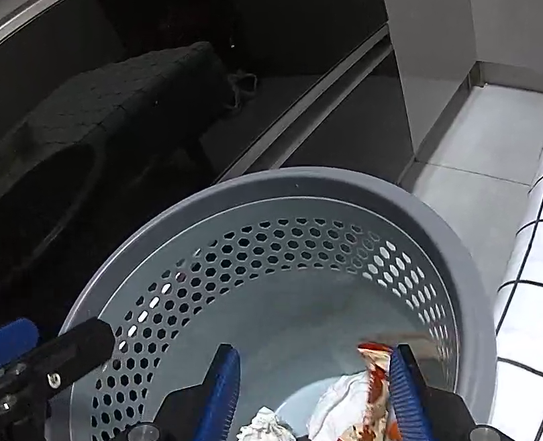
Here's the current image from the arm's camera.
Input: Is the grey perforated waste basket at x=460, y=262 more than 10 in from where the picture was taken? Write 1 for yes and 0 for no.
Output: 0
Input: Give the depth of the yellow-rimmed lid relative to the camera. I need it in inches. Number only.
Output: not in this picture
Input: i need the depth for the red wrapper
I need it in inches. Number only.
Output: 13.3
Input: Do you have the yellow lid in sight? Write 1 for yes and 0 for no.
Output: 0
